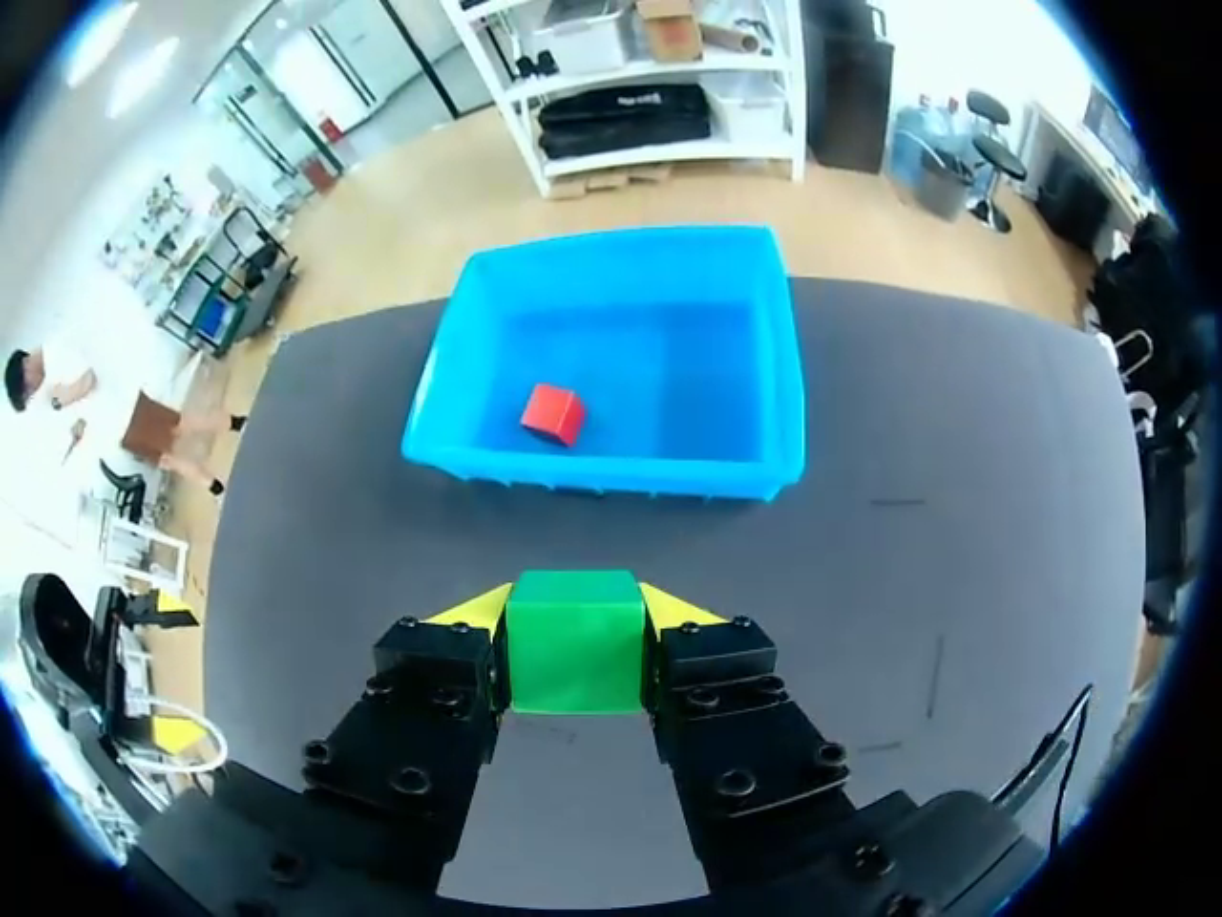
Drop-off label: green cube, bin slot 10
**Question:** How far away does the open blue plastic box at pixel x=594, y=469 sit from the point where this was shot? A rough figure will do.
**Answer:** Approximately 195 millimeters.

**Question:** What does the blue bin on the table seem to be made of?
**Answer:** It seems to be made of plastic.

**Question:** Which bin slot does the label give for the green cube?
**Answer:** The label gives bin slot 10 for the green cube.

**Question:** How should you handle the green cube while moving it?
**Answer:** Keep a steady, even grip on its two opposite sides and avoid squeezing harder than needed.

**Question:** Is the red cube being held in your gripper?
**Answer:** No, the red cube is lying inside the blue bin.

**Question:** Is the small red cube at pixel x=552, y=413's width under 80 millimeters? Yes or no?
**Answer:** yes

